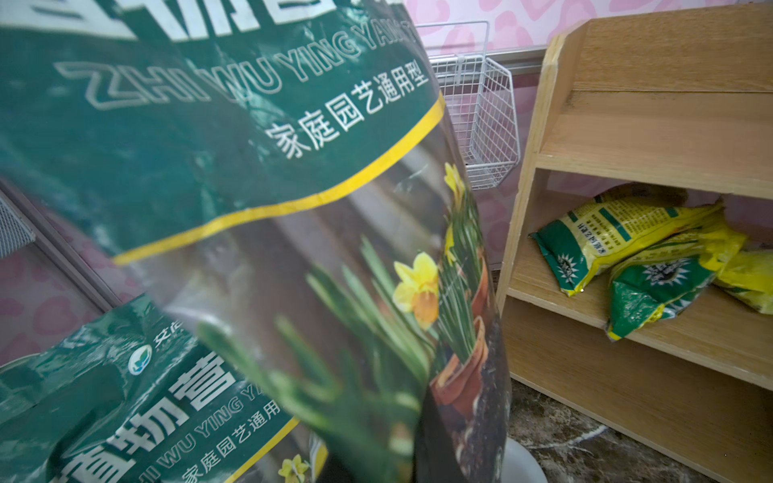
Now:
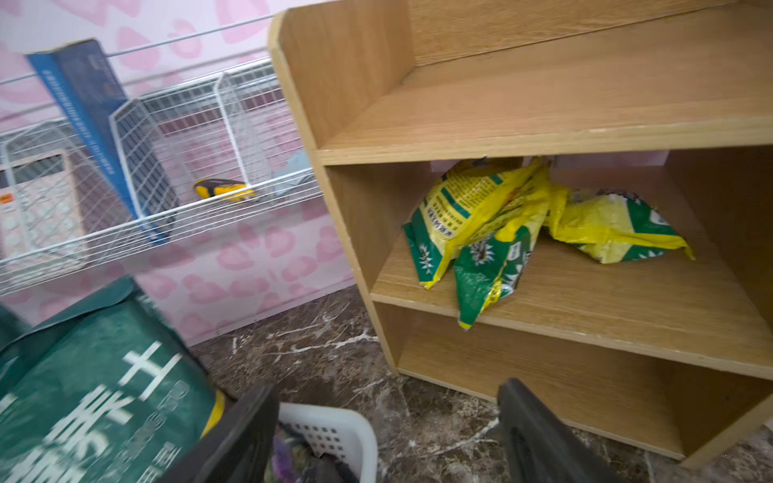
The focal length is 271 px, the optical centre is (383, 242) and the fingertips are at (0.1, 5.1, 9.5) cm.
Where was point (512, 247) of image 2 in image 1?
[709, 276]
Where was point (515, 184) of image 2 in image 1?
[688, 220]
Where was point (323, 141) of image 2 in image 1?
[542, 146]
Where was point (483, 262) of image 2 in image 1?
[663, 283]
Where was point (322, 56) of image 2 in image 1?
[563, 75]
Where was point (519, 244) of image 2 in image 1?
[711, 275]
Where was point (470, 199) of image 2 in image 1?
[636, 225]
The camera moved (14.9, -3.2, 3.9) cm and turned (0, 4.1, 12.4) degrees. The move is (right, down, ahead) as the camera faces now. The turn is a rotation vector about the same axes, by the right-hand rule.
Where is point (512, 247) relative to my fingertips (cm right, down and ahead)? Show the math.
Same point in image 1: (709, 276)
Lens distortion: small
Without the rotation = (709, 276) rotated by (0, -4.1, -12.4) degrees = (665, 210)
Shift in x = 665 - 512 = 153 px
Pixels from centre = 665 - 383 = 282 px
Depth = (focal length * move right - pixels from centre * move ahead) / shift = (271 * 14.9 - 282 * 3.9) / 153 = (4037.9 - 1099.8) / 153 = 2938.1 / 153 = 19.2 cm
Right of the camera = (x - centre x) * depth / focal length = (512 - 383) * 19.2 / 271 = 9.1 cm
Down from the camera = (y - centre y) * depth / focal length = (247 - 242) * 19.2 / 271 = 0.4 cm
From the fingertips = (right, down, depth) - fingertips = (9.1, 0.4, 19.2) - (0.1, 5.1, 9.5) = (9.0, -4.7, 9.7) cm
Would the fingertips close on that exact spot? no
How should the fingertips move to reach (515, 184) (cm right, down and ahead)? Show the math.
Same point in image 1: (688, 220)
Lens distortion: small
Without the rotation = (688, 220) rotated by (0, -4.1, -12.4) degrees = (637, 163)
Shift in x = 637 - 515 = 122 px
Pixels from centre = 637 - 383 = 254 px
Depth = (focal length * move right - pixels from centre * move ahead) / shift = (271 * 14.9 - 254 * 3.9) / 122 = (4037.9 - 990.6) / 122 = 3047.3 / 122 = 25.0 cm
Right of the camera: about 12.2 cm
Down from the camera: about -5.0 cm
From the fingertips = (right, down, depth) - fingertips = (12.2, -5.0, 25.0) - (0.1, 5.1, 9.5) = (12.1, -10.1, 15.5) cm
Would the fingertips close on that exact spot? no
